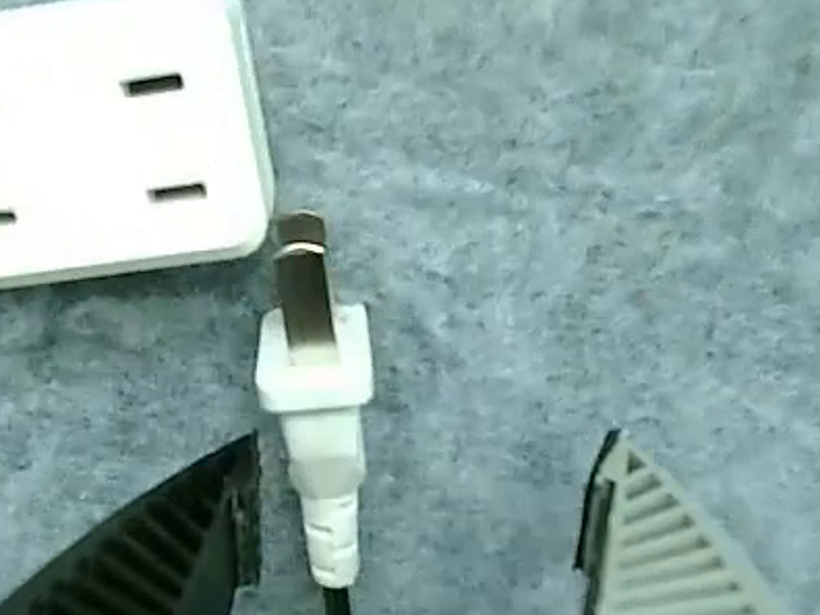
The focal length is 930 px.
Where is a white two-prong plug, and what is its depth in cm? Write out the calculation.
Position in the image: (313, 363)
Edge pixels: (261, 400), (369, 400)
Size in pixels = 369 - 261 = 108 px
Actual size ≈ 1.4 cm
Distance = focal length × actual size / size in pixels = 930 × 1.4 / 108 = 12.1 cm
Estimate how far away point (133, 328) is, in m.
0.14
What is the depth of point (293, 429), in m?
0.12
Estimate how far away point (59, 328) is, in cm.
13.9
